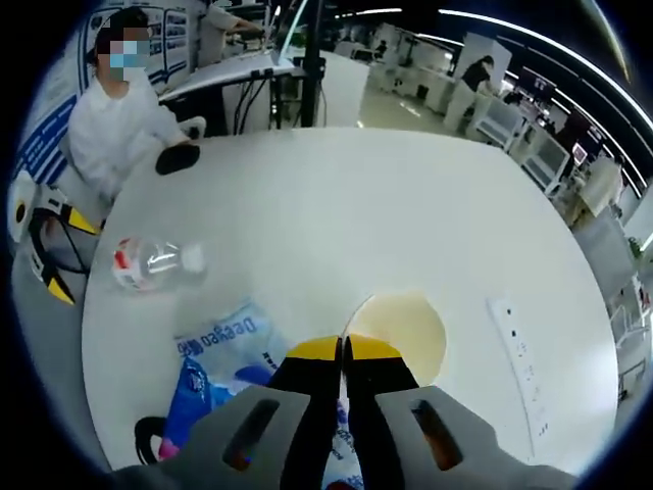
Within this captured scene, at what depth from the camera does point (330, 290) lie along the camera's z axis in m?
0.218

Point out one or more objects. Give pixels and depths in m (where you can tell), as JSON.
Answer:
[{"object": "bottle", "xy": [151, 261]}, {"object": "paper cup", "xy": [400, 329], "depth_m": 0.117}, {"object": "white power strip", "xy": [520, 362]}, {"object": "tissue pack", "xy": [204, 383]}]

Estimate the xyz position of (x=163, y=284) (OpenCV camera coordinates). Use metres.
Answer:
(-0.204, 0.053, 0.187)

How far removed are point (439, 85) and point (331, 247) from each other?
413.4cm

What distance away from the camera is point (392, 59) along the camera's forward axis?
3206 millimetres

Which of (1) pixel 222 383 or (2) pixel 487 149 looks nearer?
(1) pixel 222 383

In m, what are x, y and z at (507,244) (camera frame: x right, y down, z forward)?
(0.302, 0.010, 0.299)

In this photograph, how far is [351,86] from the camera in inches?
58.88

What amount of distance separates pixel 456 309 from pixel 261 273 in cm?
22.6

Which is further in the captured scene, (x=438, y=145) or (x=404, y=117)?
(x=404, y=117)

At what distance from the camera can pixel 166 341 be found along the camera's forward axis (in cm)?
15.1

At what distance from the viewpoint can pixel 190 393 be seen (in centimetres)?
11.2

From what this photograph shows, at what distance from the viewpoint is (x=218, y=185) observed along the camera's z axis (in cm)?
29.2

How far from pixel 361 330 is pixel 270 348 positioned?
9.5 centimetres

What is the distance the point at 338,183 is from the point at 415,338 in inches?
10.10

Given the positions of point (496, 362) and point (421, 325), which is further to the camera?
point (496, 362)

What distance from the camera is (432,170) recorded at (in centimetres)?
39.1

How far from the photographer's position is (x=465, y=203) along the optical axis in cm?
34.4
